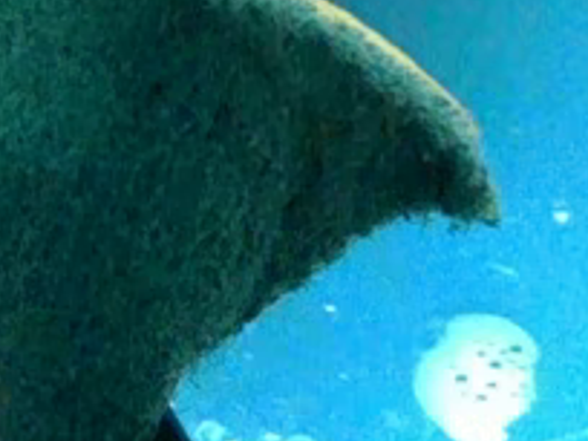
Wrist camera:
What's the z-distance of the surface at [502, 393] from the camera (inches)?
7.7 inches
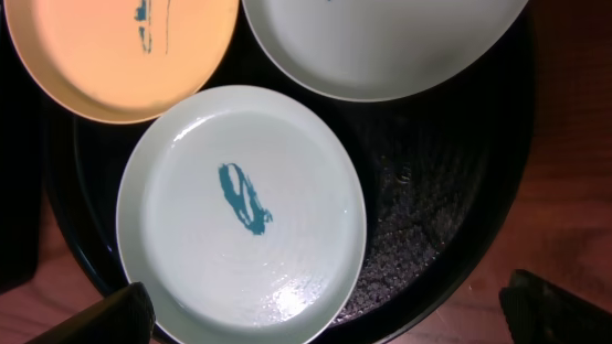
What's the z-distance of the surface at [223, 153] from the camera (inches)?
10.7 inches
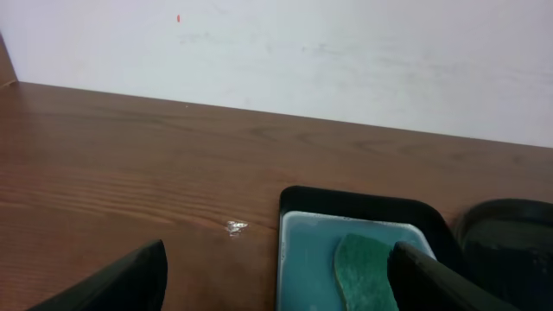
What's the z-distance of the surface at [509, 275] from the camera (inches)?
12.0 inches
